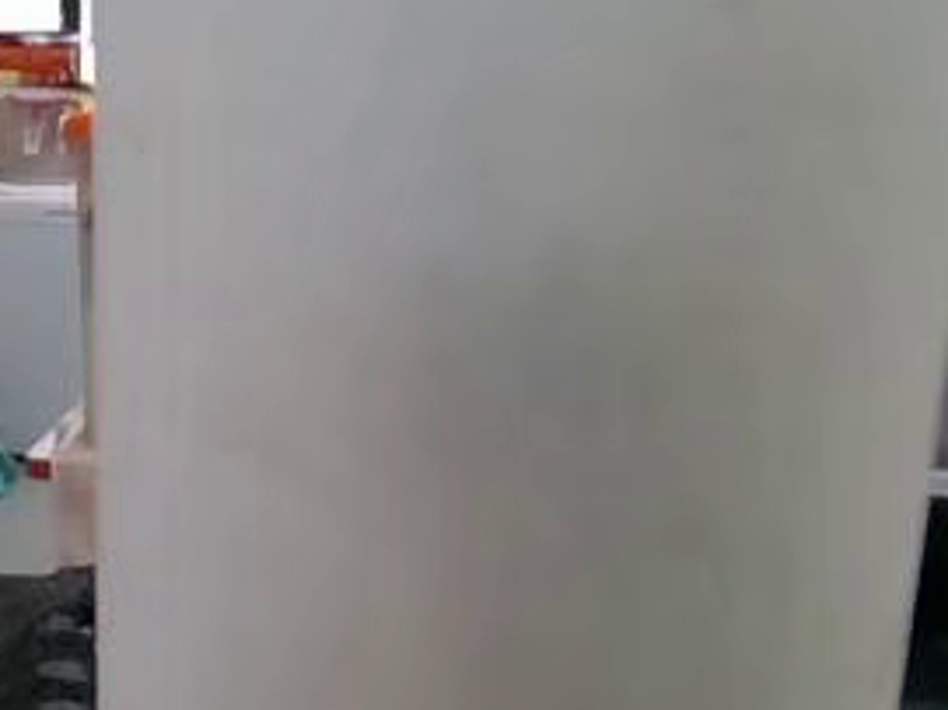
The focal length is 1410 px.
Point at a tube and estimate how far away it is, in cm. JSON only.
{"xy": [533, 547], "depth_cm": 5.5}
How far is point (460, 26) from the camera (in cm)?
5.5
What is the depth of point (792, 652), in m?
0.06
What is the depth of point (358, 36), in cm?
5.5
